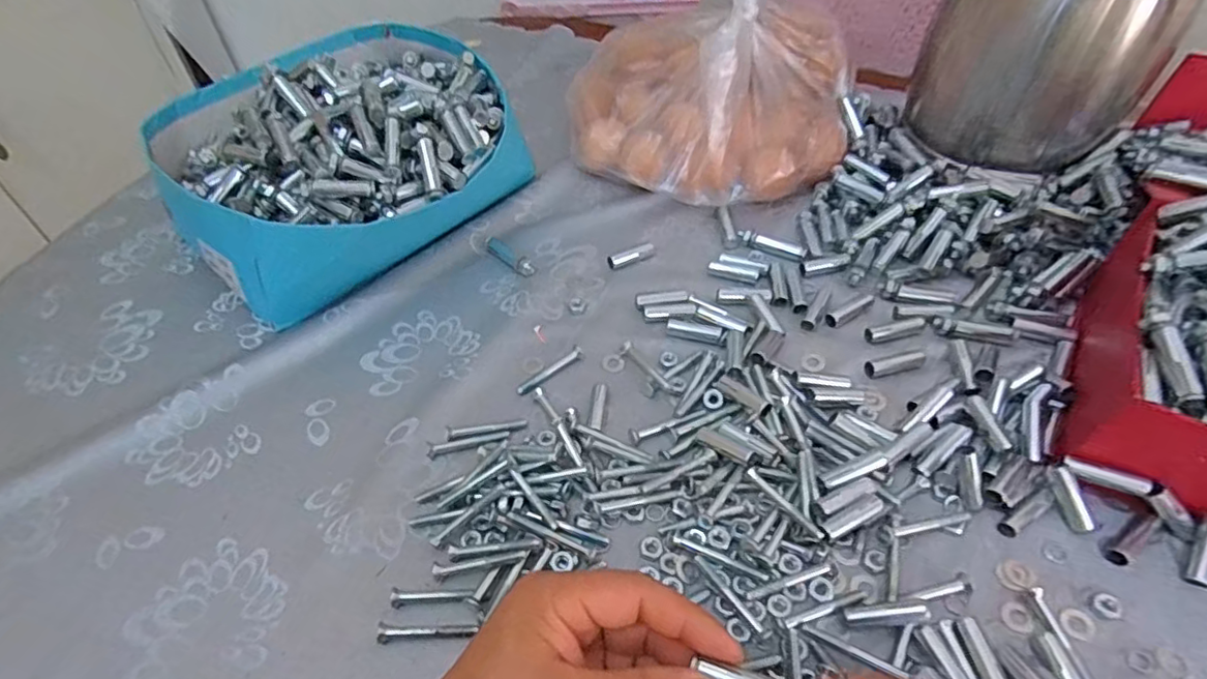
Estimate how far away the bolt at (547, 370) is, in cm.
44.6
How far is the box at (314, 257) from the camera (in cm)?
53.7
